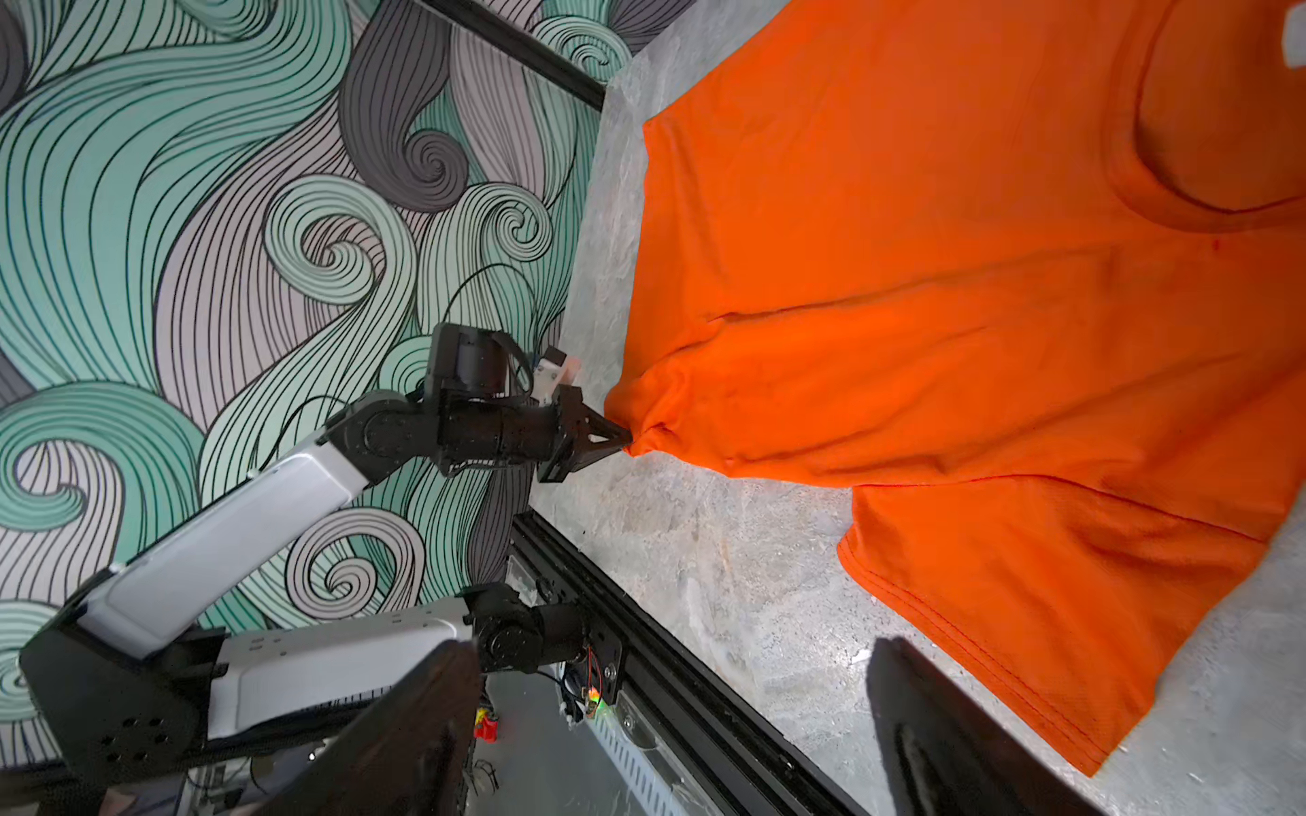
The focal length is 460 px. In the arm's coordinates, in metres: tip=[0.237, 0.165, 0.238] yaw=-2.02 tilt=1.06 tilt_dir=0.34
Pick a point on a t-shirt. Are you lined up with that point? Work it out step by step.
T-shirt: at (968, 304)
Going straight down, the gripper lands at: (1021, 568)
Offset right in the image ≈ -0.010 m
Offset up in the image ≈ 0.141 m
Image right, in the arm's axes = (cos(yaw), sin(yaw)) = (cos(-2.02), sin(-2.02)) = (-0.434, -0.901)
Image up, in the arm's axes = (-sin(yaw), cos(yaw)) = (0.901, -0.434)
Move = offset right × image right + offset up × image up = -0.010 × (-0.434, -0.901) + 0.141 × (0.901, -0.434) = (0.131, -0.052) m
New position = tip + move = (0.237, 0.165) + (0.131, -0.052) = (0.368, 0.113) m
Distance to move = √(0.131² + (-0.052)²) = 0.141 m
Lined up (within 0.02 m)? 0.141 ≥ 0.02, so no
